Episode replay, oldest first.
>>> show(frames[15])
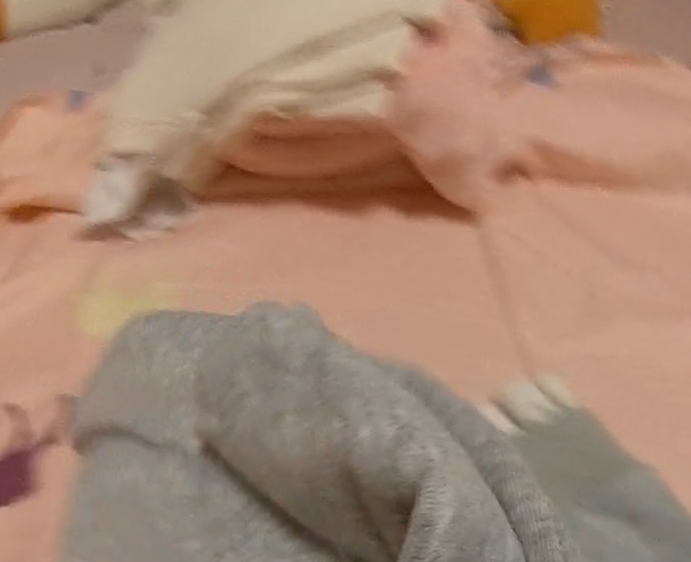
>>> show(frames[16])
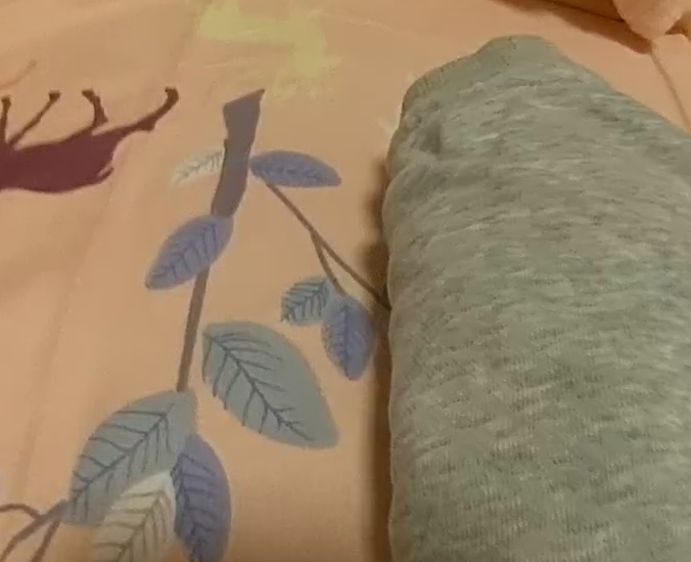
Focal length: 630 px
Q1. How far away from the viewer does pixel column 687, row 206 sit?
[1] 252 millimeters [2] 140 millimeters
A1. 2

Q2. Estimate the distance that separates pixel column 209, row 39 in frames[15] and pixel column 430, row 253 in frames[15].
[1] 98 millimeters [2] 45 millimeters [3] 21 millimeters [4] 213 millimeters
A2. 4

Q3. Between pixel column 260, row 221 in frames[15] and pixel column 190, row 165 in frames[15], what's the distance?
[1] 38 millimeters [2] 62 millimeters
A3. 2

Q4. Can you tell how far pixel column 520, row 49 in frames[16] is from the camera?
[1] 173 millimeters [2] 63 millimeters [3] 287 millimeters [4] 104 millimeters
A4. 1

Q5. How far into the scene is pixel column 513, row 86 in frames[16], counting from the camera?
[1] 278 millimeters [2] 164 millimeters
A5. 2

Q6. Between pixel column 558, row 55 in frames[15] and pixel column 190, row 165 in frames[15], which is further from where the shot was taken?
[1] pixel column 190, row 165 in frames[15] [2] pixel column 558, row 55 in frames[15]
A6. 2

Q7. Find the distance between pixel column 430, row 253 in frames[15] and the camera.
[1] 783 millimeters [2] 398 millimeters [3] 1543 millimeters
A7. 2

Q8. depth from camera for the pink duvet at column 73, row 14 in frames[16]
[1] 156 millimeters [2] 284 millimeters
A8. 2

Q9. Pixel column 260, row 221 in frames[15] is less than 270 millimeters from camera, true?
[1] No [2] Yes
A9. 1

